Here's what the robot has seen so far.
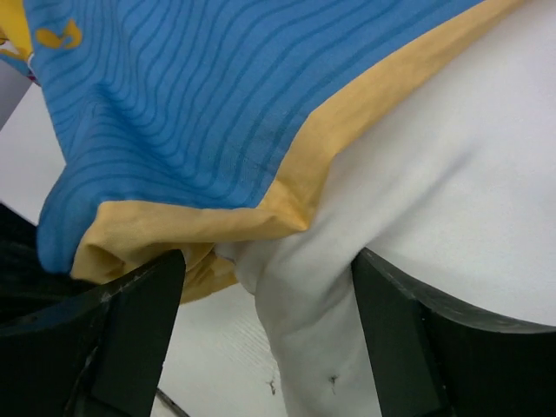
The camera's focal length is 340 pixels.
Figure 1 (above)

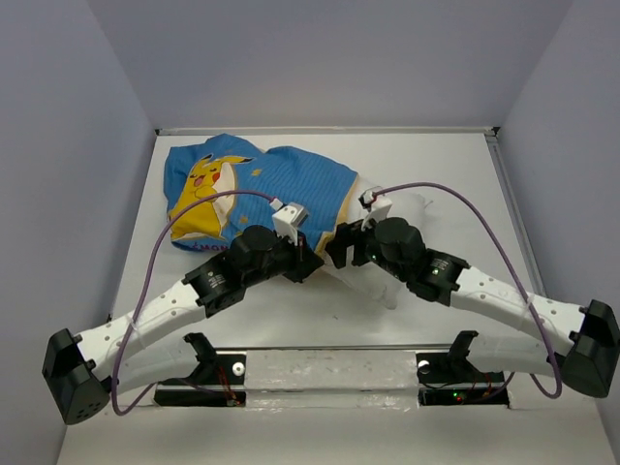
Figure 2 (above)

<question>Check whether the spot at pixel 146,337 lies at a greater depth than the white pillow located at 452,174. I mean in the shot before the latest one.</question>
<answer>No.</answer>
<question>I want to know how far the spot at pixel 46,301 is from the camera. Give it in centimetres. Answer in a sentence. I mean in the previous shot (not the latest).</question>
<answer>It's 12.6cm away.</answer>
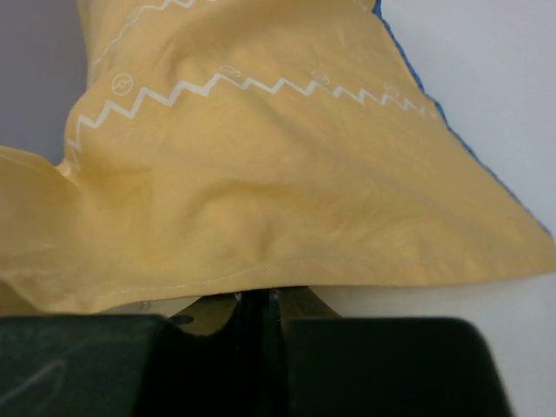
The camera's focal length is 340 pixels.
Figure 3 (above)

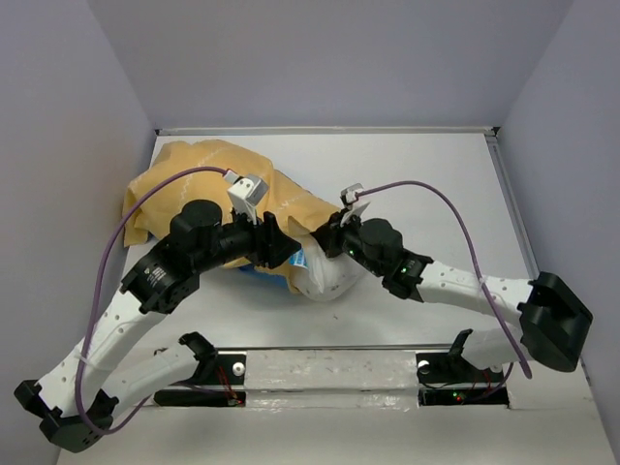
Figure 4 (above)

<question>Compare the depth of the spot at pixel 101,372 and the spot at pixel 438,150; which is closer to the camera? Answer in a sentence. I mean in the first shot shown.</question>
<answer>I'd say the spot at pixel 101,372.</answer>
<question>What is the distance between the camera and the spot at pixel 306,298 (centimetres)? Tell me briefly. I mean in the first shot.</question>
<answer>Roughly 15.0cm.</answer>
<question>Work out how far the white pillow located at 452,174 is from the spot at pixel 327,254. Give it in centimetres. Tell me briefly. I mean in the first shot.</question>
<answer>Somewhere around 7.1cm.</answer>
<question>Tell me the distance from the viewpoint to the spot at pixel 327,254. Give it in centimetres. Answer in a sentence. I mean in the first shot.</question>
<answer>It's roughly 14.7cm from the lens.</answer>
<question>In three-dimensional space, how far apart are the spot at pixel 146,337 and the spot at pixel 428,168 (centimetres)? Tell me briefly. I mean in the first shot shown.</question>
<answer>approx 13.3cm</answer>
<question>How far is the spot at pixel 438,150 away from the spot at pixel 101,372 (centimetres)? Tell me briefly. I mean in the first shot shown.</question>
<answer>Somewhere around 15.3cm.</answer>
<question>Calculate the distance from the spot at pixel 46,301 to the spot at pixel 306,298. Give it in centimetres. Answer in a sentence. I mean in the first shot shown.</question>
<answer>It's about 10.1cm.</answer>
